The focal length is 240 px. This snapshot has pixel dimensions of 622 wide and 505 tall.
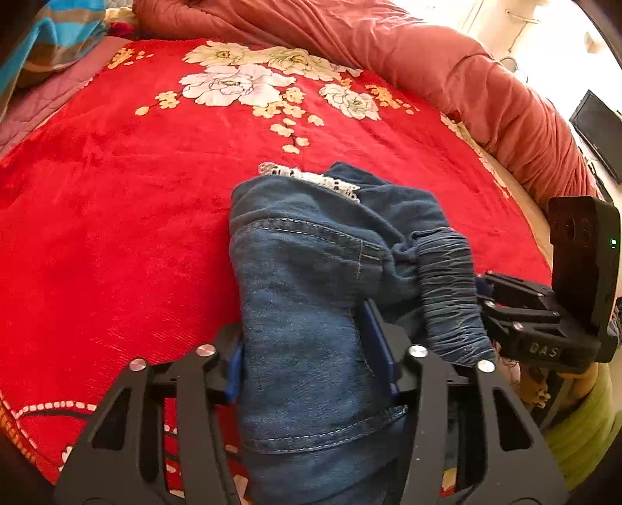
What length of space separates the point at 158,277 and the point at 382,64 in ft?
1.913

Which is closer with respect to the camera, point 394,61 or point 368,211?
point 368,211

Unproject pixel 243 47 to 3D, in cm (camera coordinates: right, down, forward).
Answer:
(-13.6, -41.1, 35.0)

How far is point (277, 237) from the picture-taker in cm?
10.4

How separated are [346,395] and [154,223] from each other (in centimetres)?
14.9

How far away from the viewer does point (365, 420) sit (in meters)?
0.079

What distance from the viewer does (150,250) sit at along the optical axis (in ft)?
0.405

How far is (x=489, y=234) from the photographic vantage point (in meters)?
0.257

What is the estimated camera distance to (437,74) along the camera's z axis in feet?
1.352

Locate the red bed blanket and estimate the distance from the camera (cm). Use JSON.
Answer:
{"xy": [117, 202], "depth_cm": 13.2}

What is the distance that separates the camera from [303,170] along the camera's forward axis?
0.199 m

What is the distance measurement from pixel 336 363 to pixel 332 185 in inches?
4.18

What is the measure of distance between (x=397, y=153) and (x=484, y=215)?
0.514ft

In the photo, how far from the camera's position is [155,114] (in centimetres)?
18.9

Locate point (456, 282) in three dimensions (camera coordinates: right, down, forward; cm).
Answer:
(7.7, 1.8, 10.8)

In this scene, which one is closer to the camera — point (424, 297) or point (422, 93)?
point (424, 297)

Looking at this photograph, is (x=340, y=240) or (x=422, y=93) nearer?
(x=340, y=240)

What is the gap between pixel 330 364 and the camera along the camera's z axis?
0.291 ft

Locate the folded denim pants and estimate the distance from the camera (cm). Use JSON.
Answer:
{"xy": [311, 295], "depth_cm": 10.1}
